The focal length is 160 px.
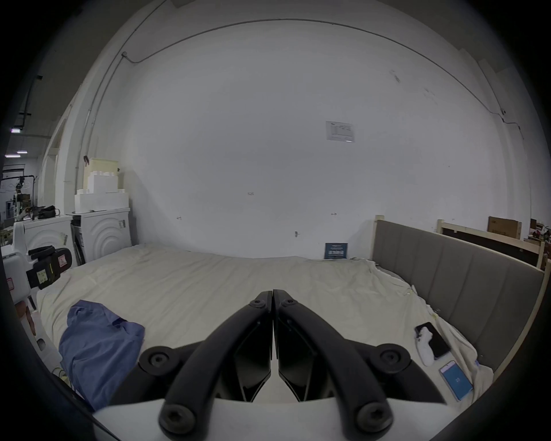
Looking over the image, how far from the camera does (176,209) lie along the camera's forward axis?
1.236 meters

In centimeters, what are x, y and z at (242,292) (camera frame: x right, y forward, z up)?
(-15.1, 67.7, -31.9)

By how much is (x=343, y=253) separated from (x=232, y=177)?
40.36 inches

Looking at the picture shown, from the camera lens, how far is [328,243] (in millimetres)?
1171

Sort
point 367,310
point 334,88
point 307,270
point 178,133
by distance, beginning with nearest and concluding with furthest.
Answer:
point 367,310
point 307,270
point 334,88
point 178,133

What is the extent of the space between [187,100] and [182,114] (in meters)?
0.148

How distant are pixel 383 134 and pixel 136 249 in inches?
88.83

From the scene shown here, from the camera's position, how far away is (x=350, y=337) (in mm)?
392

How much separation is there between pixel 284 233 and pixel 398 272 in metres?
0.803

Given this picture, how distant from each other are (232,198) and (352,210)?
2.969 feet

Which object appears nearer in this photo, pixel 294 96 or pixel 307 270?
pixel 307 270

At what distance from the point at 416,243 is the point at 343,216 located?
0.603m

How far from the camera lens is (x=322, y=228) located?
1.163 metres

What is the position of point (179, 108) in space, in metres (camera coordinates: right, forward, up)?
(-0.912, 1.126, 1.063)

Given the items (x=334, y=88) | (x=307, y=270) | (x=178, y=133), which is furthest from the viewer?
(x=178, y=133)

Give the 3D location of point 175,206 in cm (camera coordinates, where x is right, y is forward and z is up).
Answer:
(-86.1, 123.3, 12.7)

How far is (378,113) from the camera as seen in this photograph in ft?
3.285

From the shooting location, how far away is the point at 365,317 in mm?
470

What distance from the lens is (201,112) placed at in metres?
1.122

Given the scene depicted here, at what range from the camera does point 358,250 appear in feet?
3.791

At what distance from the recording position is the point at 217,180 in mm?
1182

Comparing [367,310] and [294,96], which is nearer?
[367,310]
